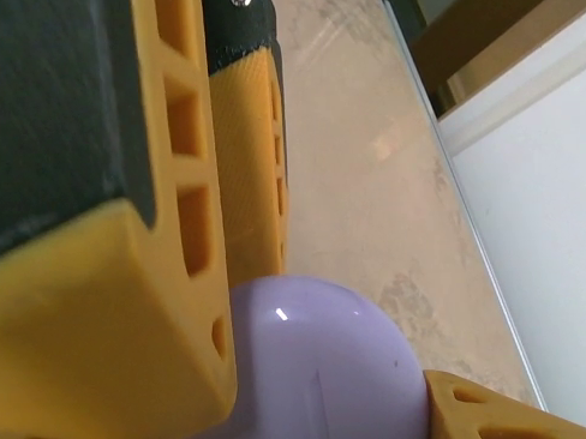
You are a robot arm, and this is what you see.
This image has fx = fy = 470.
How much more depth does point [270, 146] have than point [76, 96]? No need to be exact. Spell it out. seven centimetres
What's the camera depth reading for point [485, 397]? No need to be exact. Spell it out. eight centimetres
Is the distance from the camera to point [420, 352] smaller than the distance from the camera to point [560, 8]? yes
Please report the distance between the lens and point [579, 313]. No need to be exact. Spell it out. fifty-seven centimetres
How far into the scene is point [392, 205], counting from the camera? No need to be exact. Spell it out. fifty-two centimetres
